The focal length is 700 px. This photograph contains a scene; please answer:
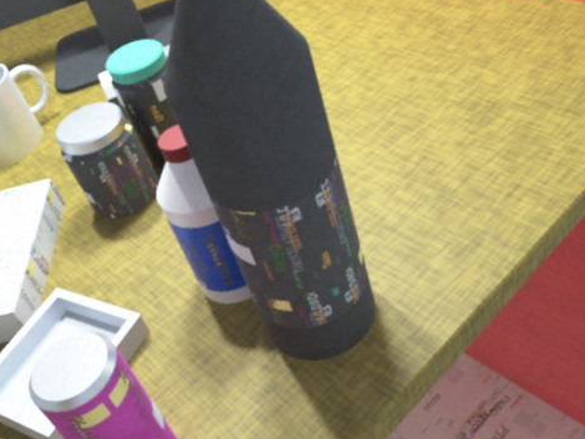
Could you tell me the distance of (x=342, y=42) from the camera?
847mm

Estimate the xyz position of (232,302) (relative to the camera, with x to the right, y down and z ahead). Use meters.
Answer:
(-0.050, 0.069, 0.589)

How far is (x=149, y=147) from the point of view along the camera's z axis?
28.38 inches

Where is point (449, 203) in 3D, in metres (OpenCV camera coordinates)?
(0.136, -0.014, 0.611)

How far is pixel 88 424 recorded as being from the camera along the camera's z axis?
15.67 inches

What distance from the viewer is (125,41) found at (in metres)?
0.948

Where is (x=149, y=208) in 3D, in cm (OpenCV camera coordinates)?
(-14.3, -1.2, 70.6)

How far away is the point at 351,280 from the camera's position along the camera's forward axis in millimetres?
493

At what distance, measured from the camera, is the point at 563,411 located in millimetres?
1396

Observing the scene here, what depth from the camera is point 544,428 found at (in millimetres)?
1389

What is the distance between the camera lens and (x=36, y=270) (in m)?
0.652

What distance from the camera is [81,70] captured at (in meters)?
0.941

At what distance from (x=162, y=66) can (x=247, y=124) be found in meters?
0.326
